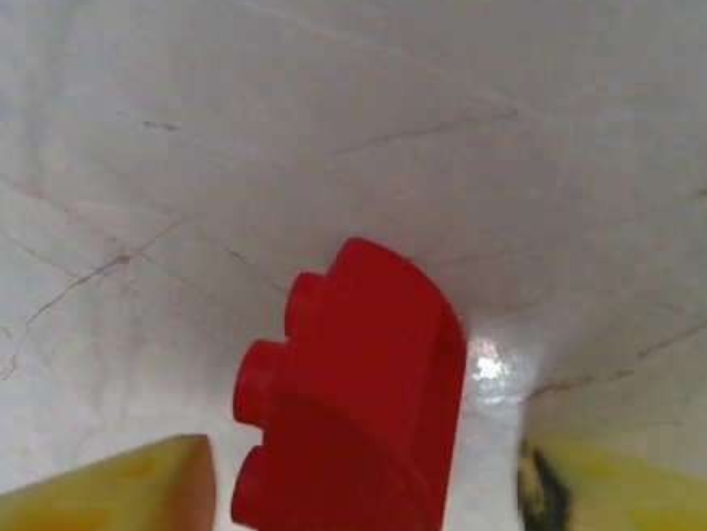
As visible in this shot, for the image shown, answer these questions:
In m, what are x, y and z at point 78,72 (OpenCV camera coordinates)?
(-0.037, -0.026, 0.085)

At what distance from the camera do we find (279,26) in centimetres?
7.6

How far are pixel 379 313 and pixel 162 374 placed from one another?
1.87 inches

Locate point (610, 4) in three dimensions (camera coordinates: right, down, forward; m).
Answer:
(0.028, -0.028, 0.066)

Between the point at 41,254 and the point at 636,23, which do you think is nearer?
the point at 636,23

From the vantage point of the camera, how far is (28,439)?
124 millimetres

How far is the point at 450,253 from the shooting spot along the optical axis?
0.084 meters

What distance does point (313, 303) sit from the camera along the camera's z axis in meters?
0.076

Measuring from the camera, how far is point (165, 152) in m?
0.087

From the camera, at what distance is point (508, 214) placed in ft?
0.261

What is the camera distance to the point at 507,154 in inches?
3.00

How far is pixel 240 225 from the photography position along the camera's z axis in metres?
0.090

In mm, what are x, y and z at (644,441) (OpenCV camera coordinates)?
(41, 24, 90)

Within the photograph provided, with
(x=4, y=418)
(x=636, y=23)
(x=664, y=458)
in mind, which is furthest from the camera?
(x=4, y=418)

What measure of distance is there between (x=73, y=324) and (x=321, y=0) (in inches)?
2.69

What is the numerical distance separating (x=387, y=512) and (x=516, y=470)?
0.030m

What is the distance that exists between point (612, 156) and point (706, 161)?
1.0 cm

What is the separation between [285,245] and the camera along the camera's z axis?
0.090 m

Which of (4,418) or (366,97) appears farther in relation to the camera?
(4,418)

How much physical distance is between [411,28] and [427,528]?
56 millimetres

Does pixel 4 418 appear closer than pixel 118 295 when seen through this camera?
No

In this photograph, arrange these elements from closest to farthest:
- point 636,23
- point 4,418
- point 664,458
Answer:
point 636,23 → point 664,458 → point 4,418

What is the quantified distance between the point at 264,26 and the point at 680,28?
47mm
